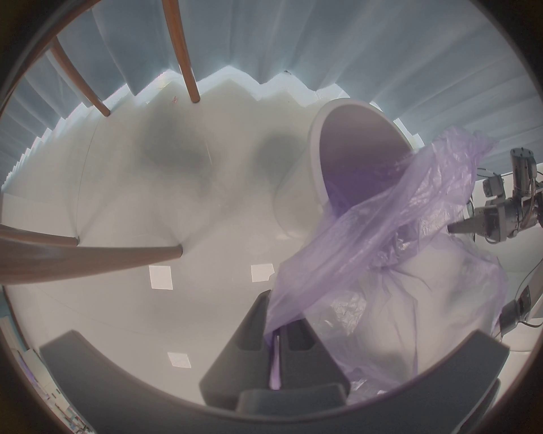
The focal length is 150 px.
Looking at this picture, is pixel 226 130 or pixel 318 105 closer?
pixel 226 130

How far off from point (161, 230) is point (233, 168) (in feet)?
0.748

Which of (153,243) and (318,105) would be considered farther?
(318,105)

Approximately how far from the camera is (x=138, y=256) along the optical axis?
0.158 meters

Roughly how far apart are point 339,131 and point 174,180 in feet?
1.194

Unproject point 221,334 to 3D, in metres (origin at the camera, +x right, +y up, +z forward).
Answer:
(-0.123, -0.292, 0.293)

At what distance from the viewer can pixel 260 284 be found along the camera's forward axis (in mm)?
333

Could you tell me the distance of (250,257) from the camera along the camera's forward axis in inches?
13.17

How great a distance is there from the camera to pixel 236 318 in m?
0.308

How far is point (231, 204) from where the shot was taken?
0.338m

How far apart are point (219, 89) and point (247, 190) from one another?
0.369 m

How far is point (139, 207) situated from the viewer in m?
0.283

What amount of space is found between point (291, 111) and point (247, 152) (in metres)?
0.229

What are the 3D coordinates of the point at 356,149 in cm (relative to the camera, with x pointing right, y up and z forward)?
(15.1, 12.0, 22.3)

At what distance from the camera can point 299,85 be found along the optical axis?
44.1cm

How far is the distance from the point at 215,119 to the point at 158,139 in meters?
0.168

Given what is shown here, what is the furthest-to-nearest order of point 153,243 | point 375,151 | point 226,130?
point 226,130 > point 153,243 > point 375,151

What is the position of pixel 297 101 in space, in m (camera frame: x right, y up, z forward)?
(0.091, 0.411, 0.430)

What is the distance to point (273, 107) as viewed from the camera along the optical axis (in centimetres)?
40.5

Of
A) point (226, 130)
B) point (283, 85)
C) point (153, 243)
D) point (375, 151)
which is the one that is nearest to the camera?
point (375, 151)

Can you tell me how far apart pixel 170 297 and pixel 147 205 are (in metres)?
0.229

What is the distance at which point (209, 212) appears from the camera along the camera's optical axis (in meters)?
0.324

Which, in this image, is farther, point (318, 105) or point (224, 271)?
point (318, 105)
